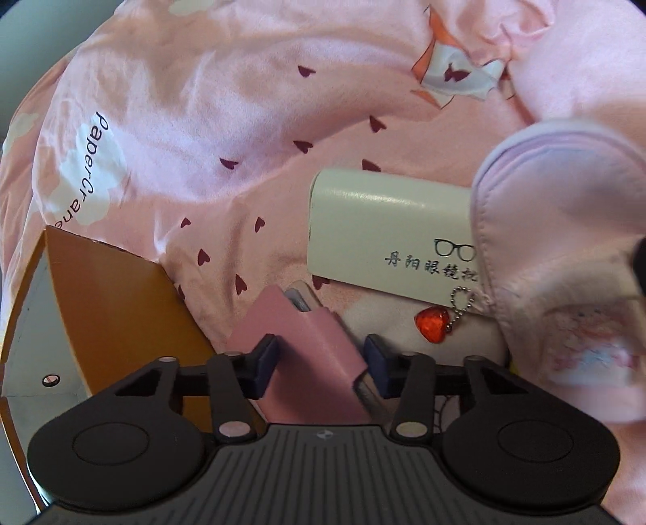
[request] Judge whether the pink wallet located at <311, 351> lies more than 8 in away from the camera. (yes/no)
[reply] no
[request] Can you see whether the surface at <227, 495> or the surface at <362, 330> is farther from the camera? Use a full sentence.
[reply] Between the surface at <227, 495> and the surface at <362, 330>, the greater distance from the camera belongs to the surface at <362, 330>.
[request] The surface at <417, 400> or the surface at <475, 111>, farther from camera? Use a full sentence.
[reply] Given the surface at <417, 400> and the surface at <475, 111>, the farther one from the lens is the surface at <475, 111>.
[request] please estimate depth for the surface at <268, 31>
(Unit: inches) Use a full sentence.
[reply] From the lens, the surface at <268, 31> is about 8.1 in away.
